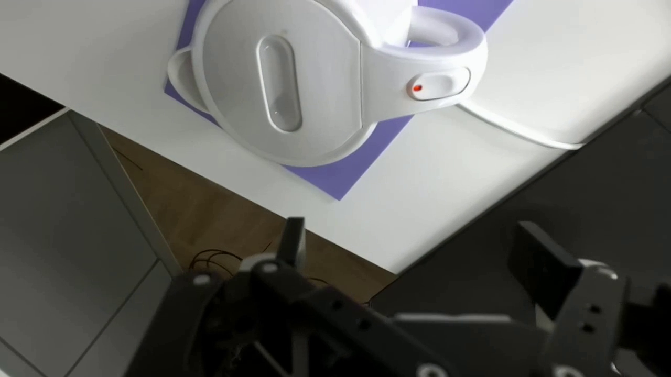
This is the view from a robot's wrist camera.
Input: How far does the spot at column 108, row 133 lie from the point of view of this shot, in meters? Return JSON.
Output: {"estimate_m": 1.542}
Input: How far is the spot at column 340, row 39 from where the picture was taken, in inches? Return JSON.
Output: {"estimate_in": 8.3}
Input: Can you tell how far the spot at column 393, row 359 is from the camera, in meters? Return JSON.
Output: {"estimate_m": 0.072}
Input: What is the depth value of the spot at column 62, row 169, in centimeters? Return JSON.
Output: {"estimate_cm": 134.5}
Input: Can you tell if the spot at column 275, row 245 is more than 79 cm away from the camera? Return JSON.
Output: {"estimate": true}
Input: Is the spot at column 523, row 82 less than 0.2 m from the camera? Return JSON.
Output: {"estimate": false}
